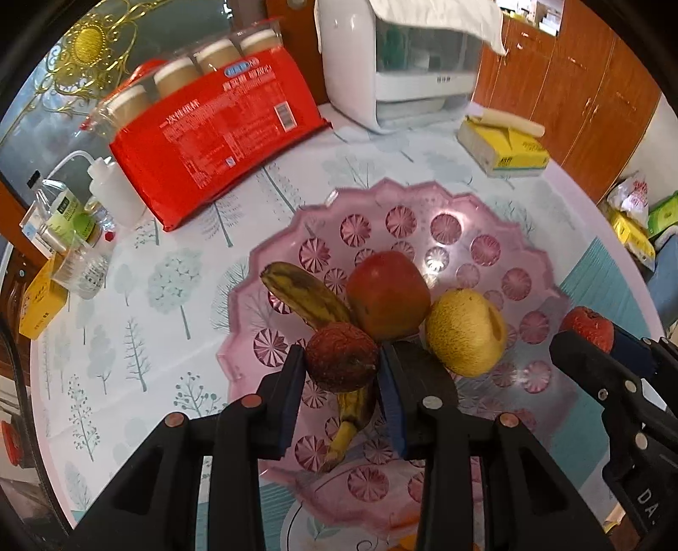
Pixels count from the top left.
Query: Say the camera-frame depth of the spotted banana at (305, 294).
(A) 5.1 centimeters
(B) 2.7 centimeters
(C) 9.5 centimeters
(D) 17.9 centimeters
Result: D
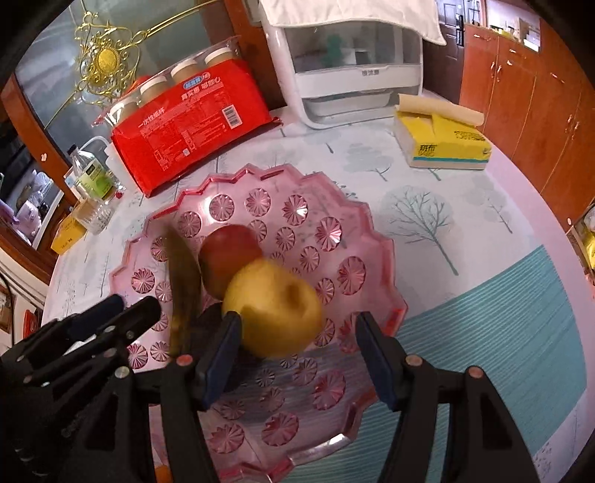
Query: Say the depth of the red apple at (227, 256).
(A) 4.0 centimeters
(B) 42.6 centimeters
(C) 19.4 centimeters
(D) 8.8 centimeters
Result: C
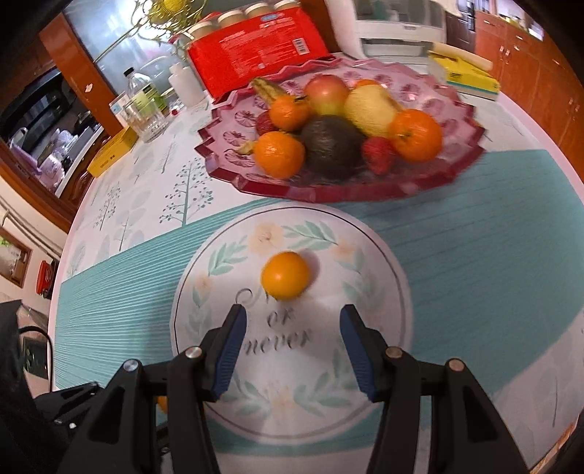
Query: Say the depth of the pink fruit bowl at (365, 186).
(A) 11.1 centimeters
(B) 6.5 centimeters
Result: A
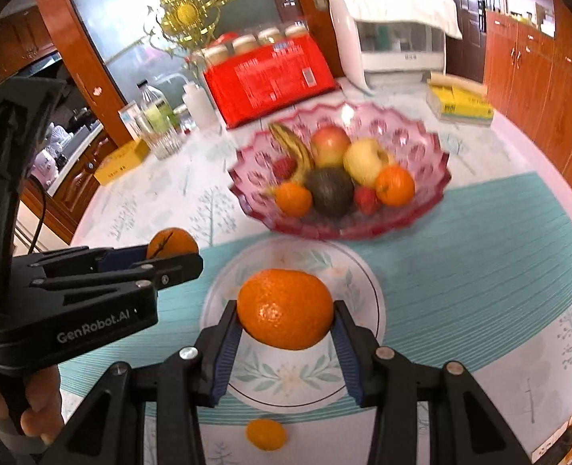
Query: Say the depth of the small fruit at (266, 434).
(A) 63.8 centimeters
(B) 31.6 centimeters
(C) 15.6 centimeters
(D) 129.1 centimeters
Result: C
